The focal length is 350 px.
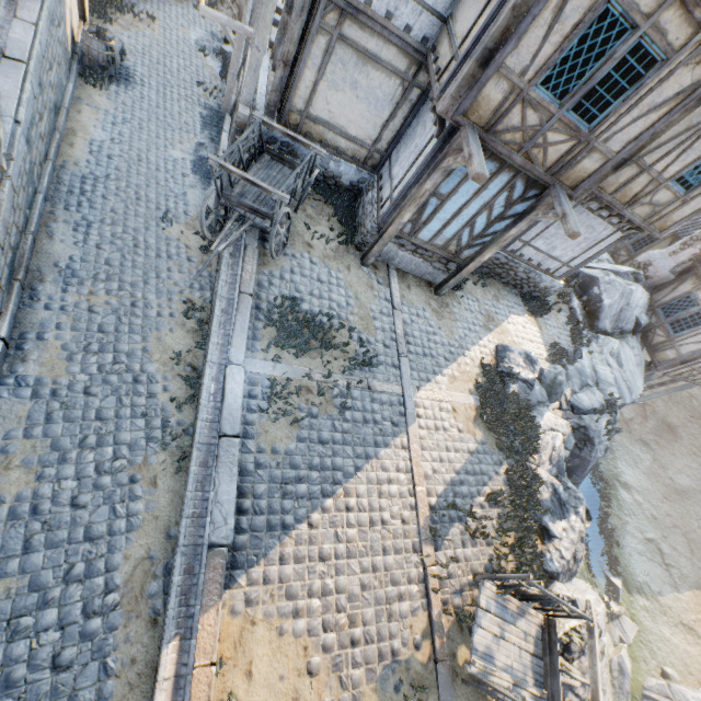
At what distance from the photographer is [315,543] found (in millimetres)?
6105

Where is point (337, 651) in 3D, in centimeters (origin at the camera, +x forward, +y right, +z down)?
(558, -20, 478)

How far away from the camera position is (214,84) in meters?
15.2

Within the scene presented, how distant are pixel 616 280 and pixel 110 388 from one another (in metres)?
18.2

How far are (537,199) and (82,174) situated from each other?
1182cm

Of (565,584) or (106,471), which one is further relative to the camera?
(565,584)

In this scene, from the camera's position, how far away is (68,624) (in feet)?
15.6

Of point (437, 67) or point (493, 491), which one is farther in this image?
point (493, 491)

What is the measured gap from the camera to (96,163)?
1011 centimetres

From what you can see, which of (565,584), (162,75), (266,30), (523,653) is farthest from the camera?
(162,75)

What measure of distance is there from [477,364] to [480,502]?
3.85 metres

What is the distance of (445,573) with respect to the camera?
7.01 m

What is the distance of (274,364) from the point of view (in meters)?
7.19

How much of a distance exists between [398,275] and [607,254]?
15.7m

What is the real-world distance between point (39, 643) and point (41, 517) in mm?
1602

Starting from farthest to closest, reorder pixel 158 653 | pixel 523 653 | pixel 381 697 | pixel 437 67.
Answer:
1. pixel 437 67
2. pixel 523 653
3. pixel 381 697
4. pixel 158 653

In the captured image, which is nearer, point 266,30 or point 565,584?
point 266,30

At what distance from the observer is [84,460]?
5910 millimetres

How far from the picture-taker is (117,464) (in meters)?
6.07

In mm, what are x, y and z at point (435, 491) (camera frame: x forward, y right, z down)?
(7730, 1872, 3104)

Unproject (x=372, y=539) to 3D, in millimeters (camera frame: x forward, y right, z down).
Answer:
(6613, 424, 3565)

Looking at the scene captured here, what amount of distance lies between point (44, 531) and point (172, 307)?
194 inches

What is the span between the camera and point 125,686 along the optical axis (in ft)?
15.3
